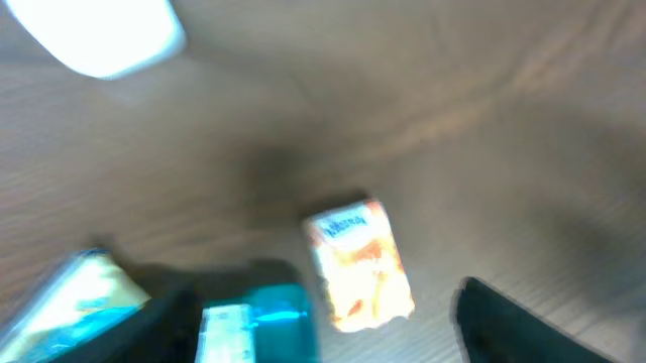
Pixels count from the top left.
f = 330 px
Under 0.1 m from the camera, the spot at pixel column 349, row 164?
nope

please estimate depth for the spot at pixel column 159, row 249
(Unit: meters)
0.237

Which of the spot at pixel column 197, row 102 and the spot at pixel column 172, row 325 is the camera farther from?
spot at pixel column 197, row 102

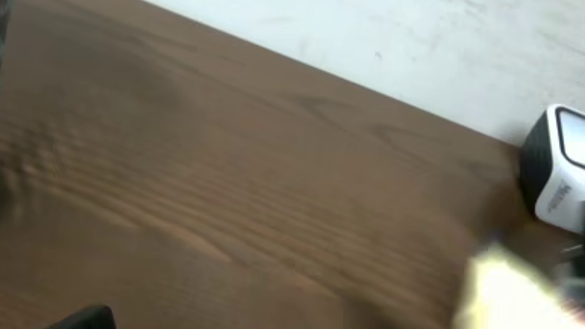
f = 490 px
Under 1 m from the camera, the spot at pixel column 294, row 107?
yep

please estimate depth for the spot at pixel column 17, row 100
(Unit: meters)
0.386

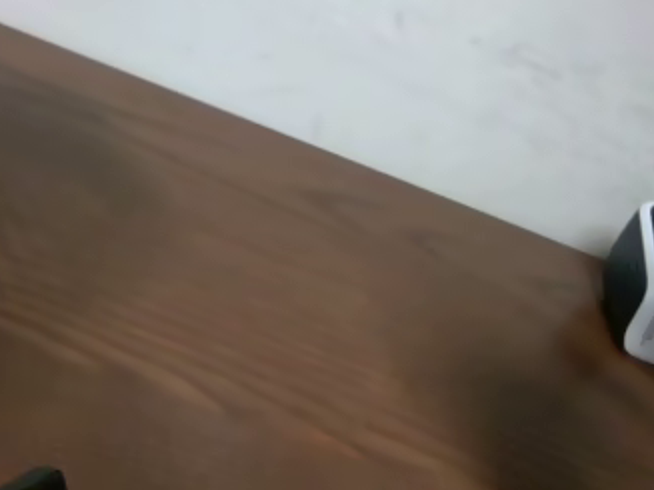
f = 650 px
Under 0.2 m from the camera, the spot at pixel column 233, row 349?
nope

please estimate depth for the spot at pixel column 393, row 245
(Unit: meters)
0.509

